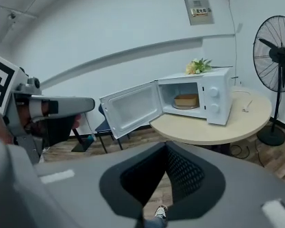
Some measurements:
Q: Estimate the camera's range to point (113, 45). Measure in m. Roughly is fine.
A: 1.45 meters
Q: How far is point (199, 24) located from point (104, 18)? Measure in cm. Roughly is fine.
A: 158 centimeters
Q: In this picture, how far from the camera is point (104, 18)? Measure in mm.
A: 1275 millimeters
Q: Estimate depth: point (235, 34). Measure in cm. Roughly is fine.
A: 95 centimeters
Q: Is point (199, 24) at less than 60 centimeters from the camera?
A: Nope
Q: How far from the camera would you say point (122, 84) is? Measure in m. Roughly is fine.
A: 1.80 meters
